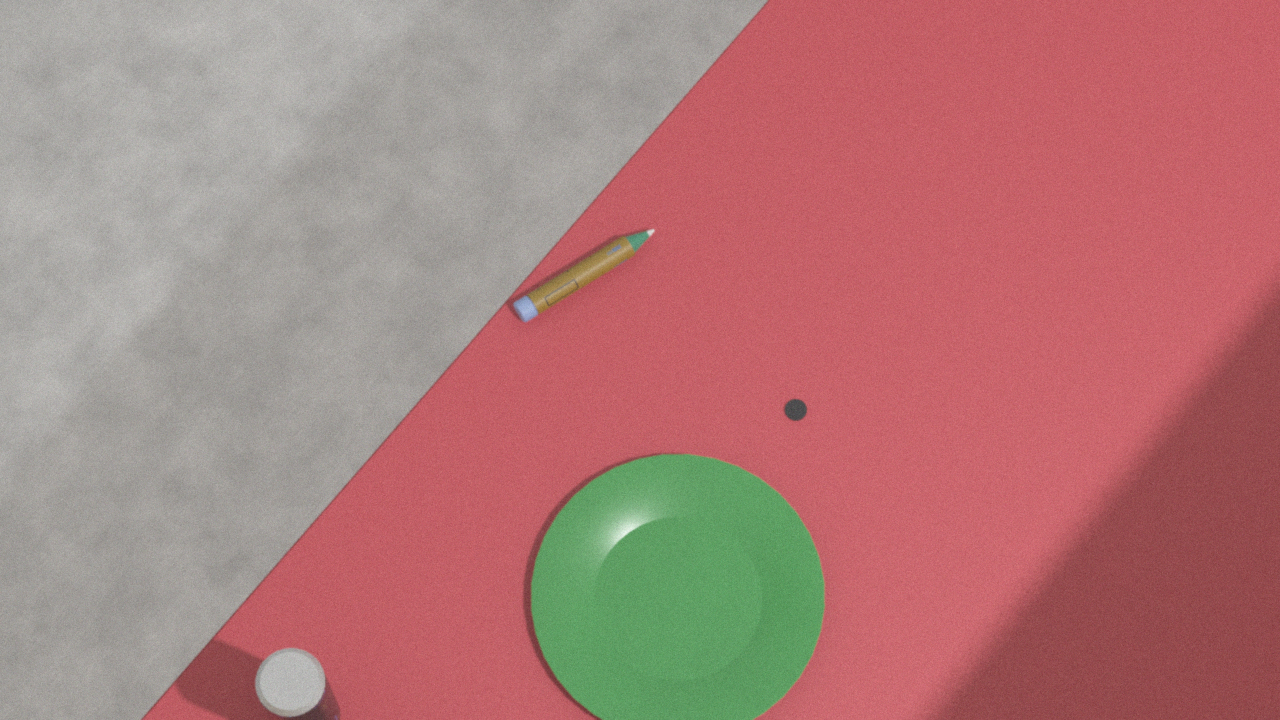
Can you tell how far the coin at (795, 409) is from the camera? Report lengths in feet.
9.4 ft
Can you tell how far the can at (295, 687) is from the camera? Report lengths in feet.
8.8 ft
Can you tell how far the marker at (579, 275) is from the camera? Report lengths in feet.
9.5 ft
Can you tell how far the plate at (677, 592) is from the camera? Report lengths in feet.
9.3 ft
Can you tell how far the spot at pixel (757, 111) is from the camera? Report lengths in feet.
9.7 ft
Can you tell how far the spot at pixel (652, 709) is from the camera? Report lengths in feet.
9.1 ft
which of the spot at pixel (67, 180) and the spot at pixel (627, 702) does the camera see from farther away
the spot at pixel (67, 180)
